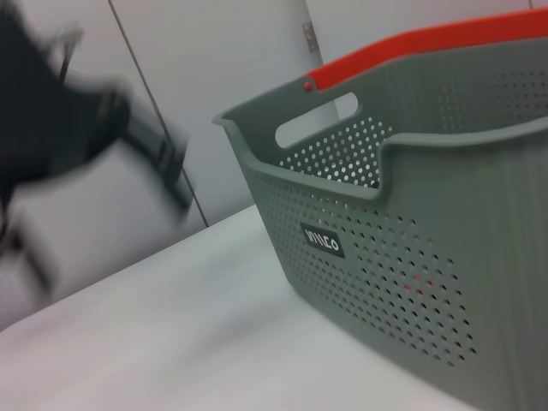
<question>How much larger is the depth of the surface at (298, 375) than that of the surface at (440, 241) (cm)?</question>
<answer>15.1 cm</answer>
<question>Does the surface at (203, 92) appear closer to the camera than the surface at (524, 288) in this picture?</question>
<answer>no</answer>
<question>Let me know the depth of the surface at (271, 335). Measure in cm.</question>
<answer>48.8 cm</answer>
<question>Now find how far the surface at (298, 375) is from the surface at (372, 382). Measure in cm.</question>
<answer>6.4 cm</answer>
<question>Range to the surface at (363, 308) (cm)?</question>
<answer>38.7 cm</answer>
